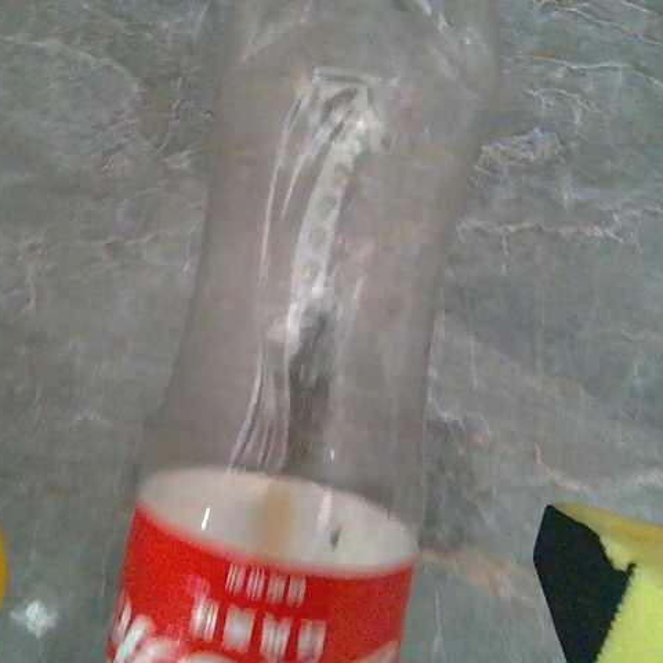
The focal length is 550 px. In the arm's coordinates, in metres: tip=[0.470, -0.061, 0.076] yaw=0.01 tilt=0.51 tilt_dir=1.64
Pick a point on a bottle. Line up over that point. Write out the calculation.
Bottle: pixel (272, 549)
Spot straight below the gripper: (268, 530)
Gap right in the picture ≈ 0.001 m
Gap up in the picture ≈ -0.003 m
Picture right, in the arm's axes = (cos(yaw), sin(yaw)) = (cos(0.01), sin(0.01)) = (1.000, 0.010)
Picture up, in the arm's axes = (-sin(yaw), cos(yaw)) = (-0.010, 1.000)
Move = gap right × picture right + gap up × picture up = 0.001 × (1.000, 0.010) + (-0.003) × (-0.010, 1.000) = (0.001, -0.003) m
Goal = tip + move = (0.470, -0.061) + (0.001, -0.003) = (0.471, -0.064) m
Distance to move = √(0.001² + (-0.003)²) = 0.003 m
Lined up already (within 0.02 m)? 0.003 < 0.02, so yes
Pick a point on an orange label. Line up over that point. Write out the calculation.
Orange label: pixel (195, 601)
Spot straight below the gripper: (268, 530)
Gap right in the picture ≈ -0.013 m
Gap up in the picture ≈ -0.012 m
Picture right, in the arm's axes = (cos(yaw), sin(yaw)) = (cos(0.01), sin(0.01)) = (1.000, 0.010)
Picture up, in the arm's axes = (-sin(yaw), cos(yaw)) = (-0.010, 1.000)
Move = gap right × picture right + gap up × picture up = -0.013 × (1.000, 0.010) + (-0.012) × (-0.010, 1.000) = (-0.013, -0.012) m
Goal = tip + move = (0.470, -0.061) + (-0.013, -0.012) = (0.457, -0.073) m
Distance to move = √((-0.013)² + (-0.012)²) = 0.018 m
Lined up already (within 0.02 m)? 0.018 < 0.02, so yes
